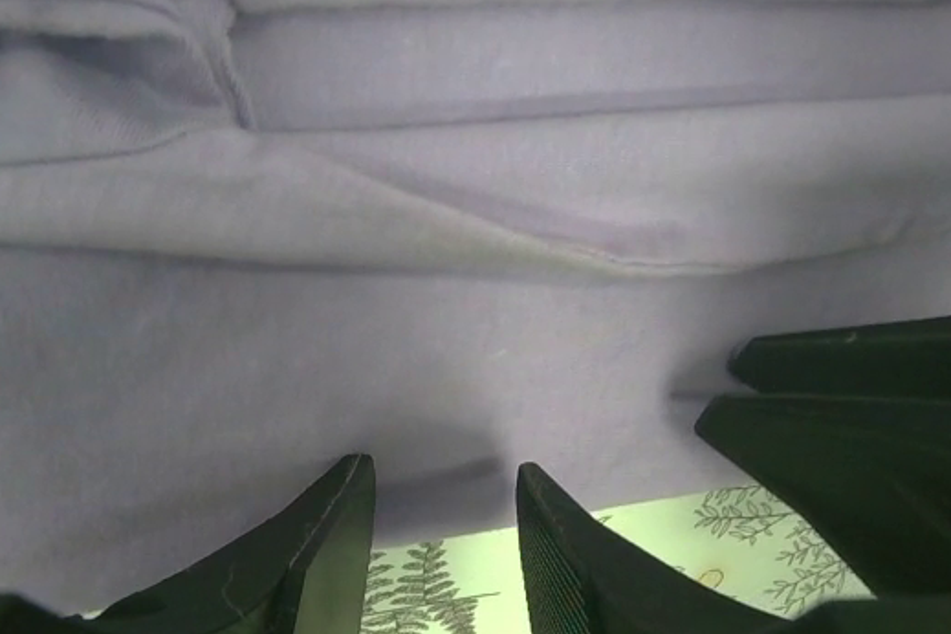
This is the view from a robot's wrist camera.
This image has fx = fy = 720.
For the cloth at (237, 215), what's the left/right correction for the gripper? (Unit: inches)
1.2in left.
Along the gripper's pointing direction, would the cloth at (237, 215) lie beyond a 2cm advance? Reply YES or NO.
NO
